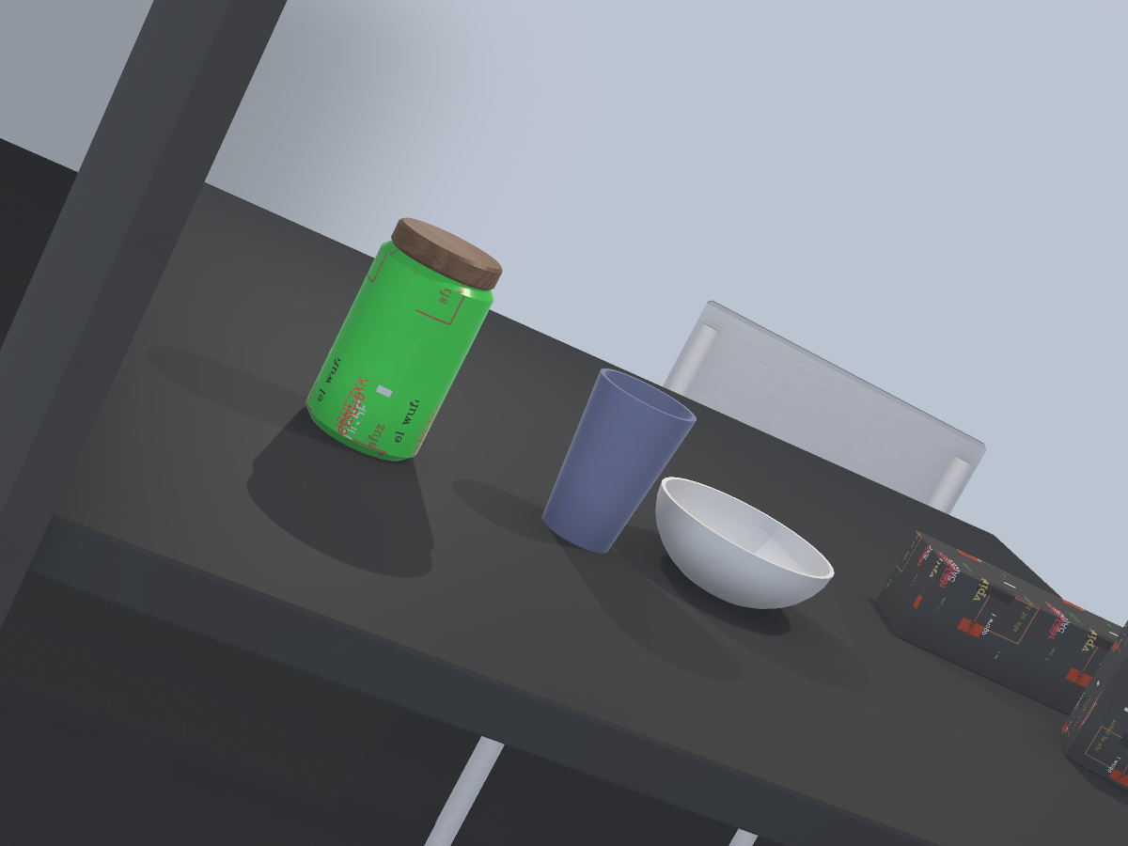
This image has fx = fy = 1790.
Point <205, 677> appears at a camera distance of 2653mm.
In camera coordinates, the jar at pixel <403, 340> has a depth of 1073mm.
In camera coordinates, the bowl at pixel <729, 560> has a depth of 1138mm.
